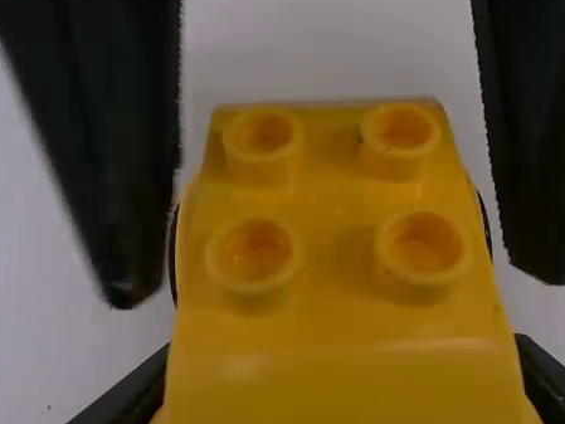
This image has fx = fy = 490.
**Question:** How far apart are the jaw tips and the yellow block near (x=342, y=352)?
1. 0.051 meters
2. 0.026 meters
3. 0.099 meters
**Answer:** 1. 0.051 meters

